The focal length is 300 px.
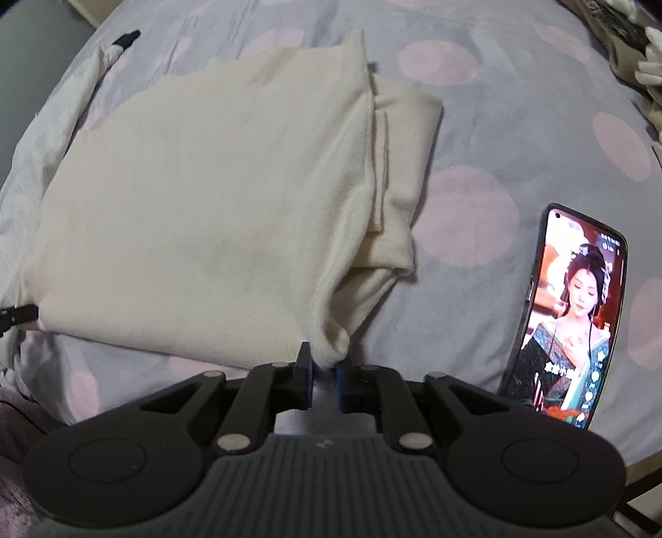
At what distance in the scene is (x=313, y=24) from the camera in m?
0.267

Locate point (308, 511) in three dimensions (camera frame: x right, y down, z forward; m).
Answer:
(-0.002, 0.039, 0.040)

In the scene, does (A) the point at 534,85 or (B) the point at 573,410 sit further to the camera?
(A) the point at 534,85

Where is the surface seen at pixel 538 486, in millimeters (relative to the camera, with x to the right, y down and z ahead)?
(40, 39, 37)

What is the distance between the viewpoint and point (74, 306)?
0.231m

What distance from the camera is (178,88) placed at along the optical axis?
0.264 m

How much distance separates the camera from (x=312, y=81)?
0.221m

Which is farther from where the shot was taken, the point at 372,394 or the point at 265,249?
the point at 265,249

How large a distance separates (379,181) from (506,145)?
0.361 ft

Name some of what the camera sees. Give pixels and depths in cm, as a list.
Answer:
- dotted sheet (496,103): 19.1 cm
- lit phone (575,314): 14.2 cm

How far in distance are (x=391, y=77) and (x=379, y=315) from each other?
198 millimetres

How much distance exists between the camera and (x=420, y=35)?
0.747ft

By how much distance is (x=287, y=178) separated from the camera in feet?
0.609

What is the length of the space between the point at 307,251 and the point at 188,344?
3.76 inches

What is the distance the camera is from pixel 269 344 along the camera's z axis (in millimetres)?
156

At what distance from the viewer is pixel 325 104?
8.21 inches

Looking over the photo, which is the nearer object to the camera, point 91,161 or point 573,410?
point 573,410

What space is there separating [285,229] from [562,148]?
217 mm
